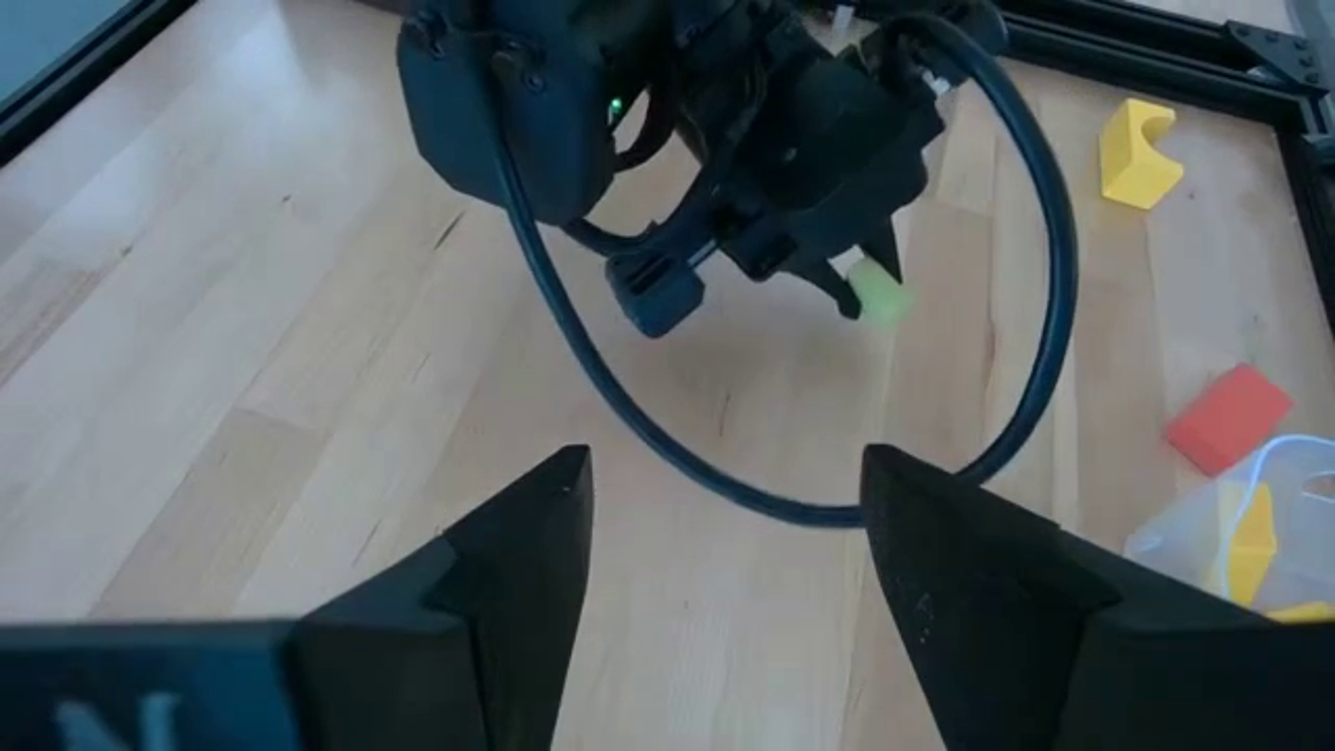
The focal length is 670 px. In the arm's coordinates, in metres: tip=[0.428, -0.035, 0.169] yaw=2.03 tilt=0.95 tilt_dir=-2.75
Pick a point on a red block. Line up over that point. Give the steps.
Red block: at (1235, 414)
Spot straight below the gripper: (650, 677)
Offset right in the image ≈ 0.291 m
Offset up in the image ≈ 0.125 m
Image right, in the arm's axes = (cos(yaw), sin(yaw)) = (cos(2.03), sin(2.03)) = (-0.443, 0.896)
Image up, in the arm's axes = (-sin(yaw), cos(yaw)) = (-0.896, -0.443)
Move = offset right × image right + offset up × image up = 0.291 × (-0.443, 0.896) + 0.125 × (-0.896, -0.443) = (-0.241, 0.205) m
Target = tip + move = (0.428, -0.035) + (-0.241, 0.205) = (0.187, 0.170) m
Distance to move = √((-0.241)² + 0.205²) = 0.316 m
Lined up before moving (within 0.02 m)? 0.316 ≥ 0.02, so no
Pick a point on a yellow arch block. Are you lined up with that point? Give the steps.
Yellow arch block: at (1142, 174)
Spot straight below the gripper: (650, 677)
Offset right in the image ≈ 0.291 m
Offset up in the image ≈ 0.282 m
Image right, in the arm's axes = (cos(yaw), sin(yaw)) = (cos(2.03), sin(2.03)) = (-0.443, 0.896)
Image up, in the arm's axes = (-sin(yaw), cos(yaw)) = (-0.896, -0.443)
Move = offset right × image right + offset up × image up = 0.291 × (-0.443, 0.896) + 0.282 × (-0.896, -0.443) = (-0.382, 0.136) m
Target = tip + move = (0.428, -0.035) + (-0.382, 0.136) = (0.046, 0.101) m
Distance to move = √((-0.382)² + 0.136²) = 0.405 m
Lined up (within 0.02 m)? 0.405 ≥ 0.02, so no
